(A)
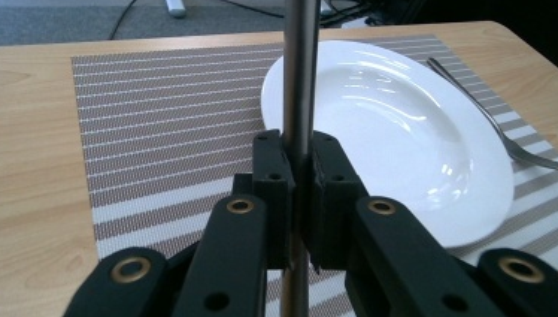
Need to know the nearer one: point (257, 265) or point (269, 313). point (257, 265)
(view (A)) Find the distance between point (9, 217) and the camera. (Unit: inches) 7.3 inches
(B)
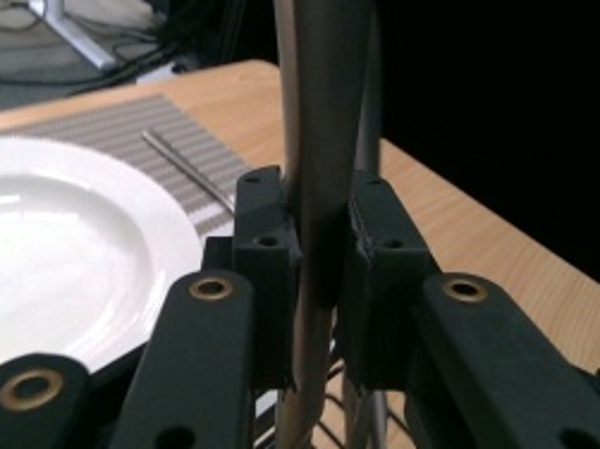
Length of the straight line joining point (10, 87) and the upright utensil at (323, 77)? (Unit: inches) 71.1 inches
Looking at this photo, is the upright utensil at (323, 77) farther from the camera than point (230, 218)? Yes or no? no
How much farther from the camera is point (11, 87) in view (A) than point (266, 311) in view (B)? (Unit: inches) 6.2 inches
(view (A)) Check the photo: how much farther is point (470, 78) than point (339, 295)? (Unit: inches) 8.1 inches
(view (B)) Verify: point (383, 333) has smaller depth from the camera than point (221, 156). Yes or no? yes
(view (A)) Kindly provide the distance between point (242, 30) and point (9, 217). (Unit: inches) 58.9 inches
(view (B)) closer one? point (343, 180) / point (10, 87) point (343, 180)
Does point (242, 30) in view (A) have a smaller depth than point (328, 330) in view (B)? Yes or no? no
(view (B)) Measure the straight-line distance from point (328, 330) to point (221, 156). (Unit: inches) 14.5 inches
